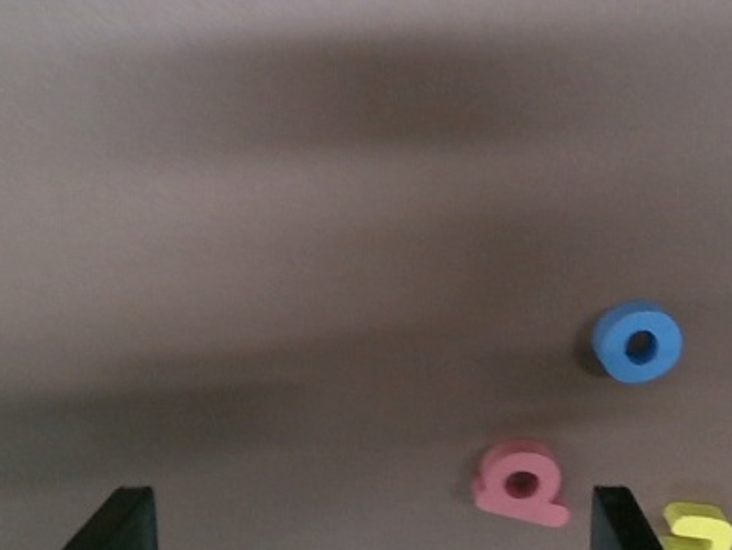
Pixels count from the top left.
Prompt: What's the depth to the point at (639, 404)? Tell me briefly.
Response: Estimated at 23.4 centimeters.

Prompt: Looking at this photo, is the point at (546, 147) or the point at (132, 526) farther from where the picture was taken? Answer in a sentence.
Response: The point at (546, 147) sits farther back.

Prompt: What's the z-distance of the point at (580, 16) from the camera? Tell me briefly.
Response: About 18.7 centimeters from the camera.

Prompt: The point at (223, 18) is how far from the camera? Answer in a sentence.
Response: The point at (223, 18) sits about 18.4 centimeters away.

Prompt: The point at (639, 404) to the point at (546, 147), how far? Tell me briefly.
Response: 9.2 centimeters or so.

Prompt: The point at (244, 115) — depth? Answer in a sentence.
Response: That's 19.4 centimeters.

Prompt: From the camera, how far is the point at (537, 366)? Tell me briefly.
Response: Approximately 22.7 centimeters.

